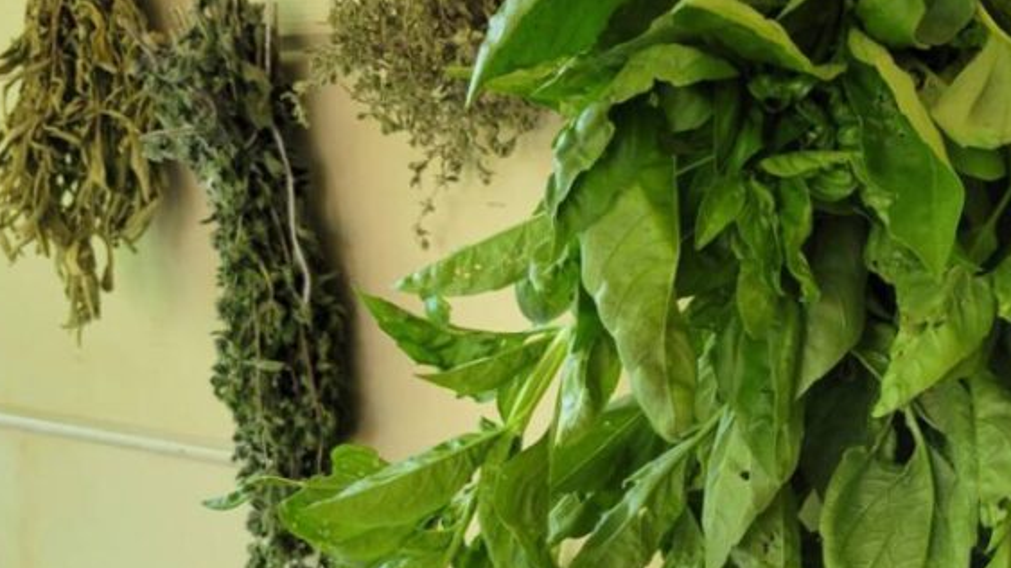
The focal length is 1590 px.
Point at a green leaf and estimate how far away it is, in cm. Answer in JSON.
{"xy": [640, 268], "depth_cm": 41.4}
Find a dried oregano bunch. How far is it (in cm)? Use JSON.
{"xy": [263, 319], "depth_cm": 72.1}
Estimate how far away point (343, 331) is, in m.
0.75
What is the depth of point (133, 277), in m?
0.83
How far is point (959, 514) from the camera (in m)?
0.47
